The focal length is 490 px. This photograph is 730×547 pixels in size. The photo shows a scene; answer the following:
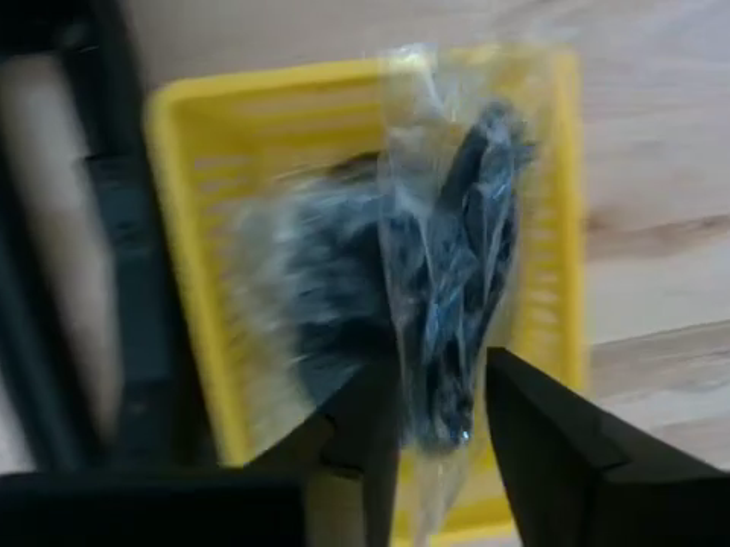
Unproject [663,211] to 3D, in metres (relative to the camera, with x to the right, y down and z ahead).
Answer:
(0.123, -0.025, 0.195)

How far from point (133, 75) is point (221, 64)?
3.3cm

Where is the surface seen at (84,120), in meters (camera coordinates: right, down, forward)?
(-0.094, -0.051, 0.170)

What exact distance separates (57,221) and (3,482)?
0.199 metres

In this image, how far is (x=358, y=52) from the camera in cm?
18.7

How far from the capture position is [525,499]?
0.079 meters

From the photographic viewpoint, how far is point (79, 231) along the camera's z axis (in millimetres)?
207

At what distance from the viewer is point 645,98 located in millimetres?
185

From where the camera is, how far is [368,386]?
0.085 metres

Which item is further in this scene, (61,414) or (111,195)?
(61,414)

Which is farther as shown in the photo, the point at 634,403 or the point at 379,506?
the point at 634,403

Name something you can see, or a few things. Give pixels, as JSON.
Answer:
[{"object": "yellow bin", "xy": [192, 198]}]

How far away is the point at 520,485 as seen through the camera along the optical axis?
8.1 centimetres

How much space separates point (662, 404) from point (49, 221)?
0.905 ft

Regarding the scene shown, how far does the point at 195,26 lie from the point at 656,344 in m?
0.229

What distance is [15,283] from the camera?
0.646 ft

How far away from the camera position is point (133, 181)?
0.167m

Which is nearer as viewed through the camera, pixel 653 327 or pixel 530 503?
pixel 530 503
